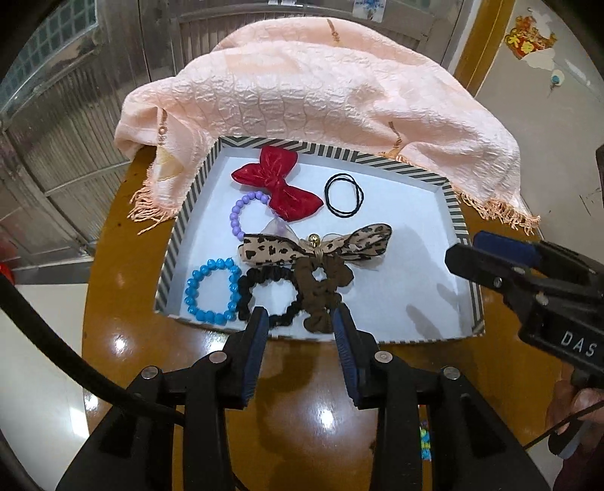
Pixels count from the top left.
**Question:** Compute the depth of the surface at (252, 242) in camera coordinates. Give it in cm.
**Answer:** The camera is 19.2 cm from the surface at (252, 242).

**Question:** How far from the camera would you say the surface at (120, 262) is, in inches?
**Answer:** Looks like 8.4 in.

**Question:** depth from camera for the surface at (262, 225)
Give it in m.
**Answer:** Close to 0.248 m.

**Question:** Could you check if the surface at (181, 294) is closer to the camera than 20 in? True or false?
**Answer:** true

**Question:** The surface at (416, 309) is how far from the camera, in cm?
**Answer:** Maybe 22.6 cm.

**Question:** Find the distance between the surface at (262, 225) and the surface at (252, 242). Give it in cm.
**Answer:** 5.9 cm or so.

